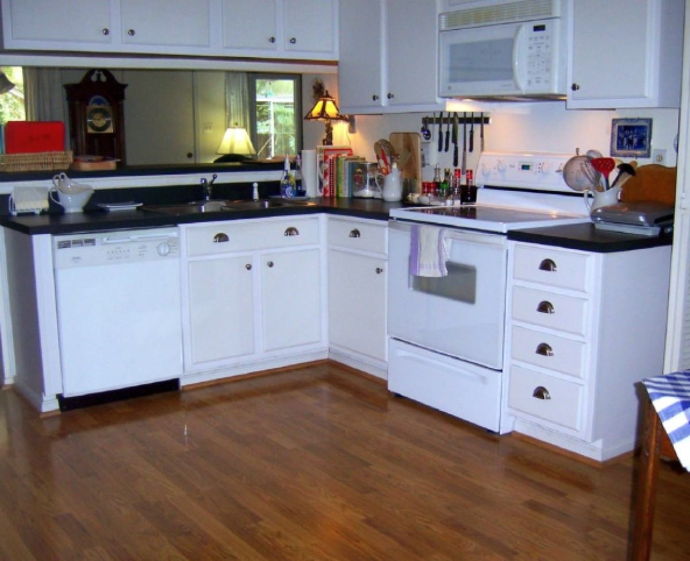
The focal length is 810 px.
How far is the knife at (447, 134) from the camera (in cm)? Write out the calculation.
Edge pixels: (448, 112), (445, 152)
Actual size parallel to the image plane ≈ 21.7 cm
Size in the image = sqrt((448 - 445)^2 + (152 - 112)^2) = 40 px
Distance from the camera = focal length * actual size / size in the image = 810 * 21.7 / 40 = 439.4 cm
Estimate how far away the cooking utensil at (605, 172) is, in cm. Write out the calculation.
Edge pixels: (591, 158), (609, 188)
Actual size parallel to the image plane ≈ 14.9 cm
Size in the image = sqrt((609 - 591)^2 + (188 - 158)^2) = 35 px
Distance from the camera = focal length * actual size / size in the image = 810 * 14.9 / 35 = 344.8 cm
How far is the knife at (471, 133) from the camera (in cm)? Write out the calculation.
Edge pixels: (472, 113), (470, 152)
Actual size parallel to the image plane ≈ 20.6 cm
Size in the image = sqrt((472 - 470)^2 + (152 - 113)^2) = 39 px
Distance from the camera = focal length * actual size / size in the image = 810 * 20.6 / 39 = 427.8 cm
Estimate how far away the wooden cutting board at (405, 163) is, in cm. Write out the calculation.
Edge pixels: (403, 132), (414, 193)
Actual size parallel to the image plane ≈ 35.2 cm
Size in the image = sqrt((414 - 403)^2 + (193 - 132)^2) = 62 px
Distance from the camera = focal length * actual size / size in the image = 810 * 35.2 / 62 = 459.9 cm
